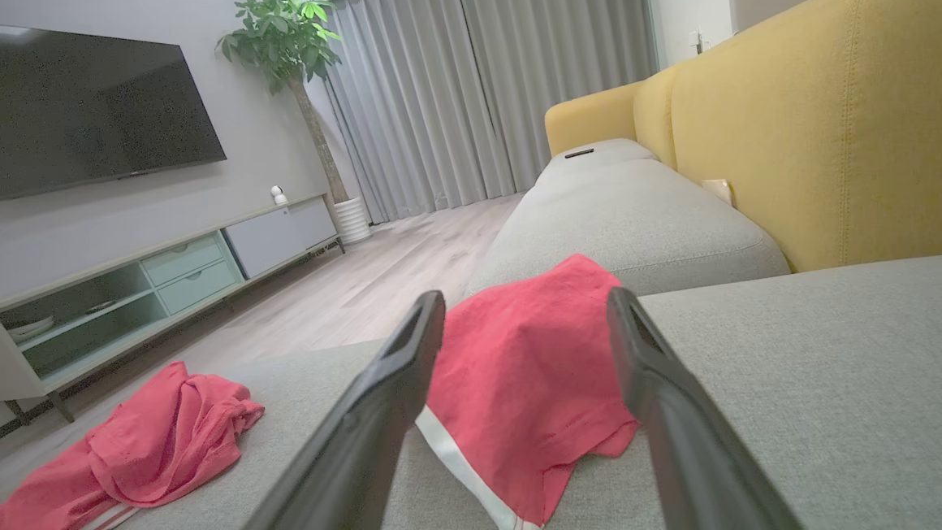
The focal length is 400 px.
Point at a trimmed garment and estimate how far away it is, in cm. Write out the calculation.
Location: (520, 375)
Endpoints: (468, 299), (602, 454)
Apparent size = √((602 − 468)² + (454 − 299)²) = 205 px
True size ≈ 13.0 cm
Depth = focal length × true size ÷ apparent size = 400 × 13.0 ÷ 205 = 25.4 cm
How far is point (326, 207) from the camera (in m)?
3.078
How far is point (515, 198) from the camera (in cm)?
358.9
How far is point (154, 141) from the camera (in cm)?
218.0
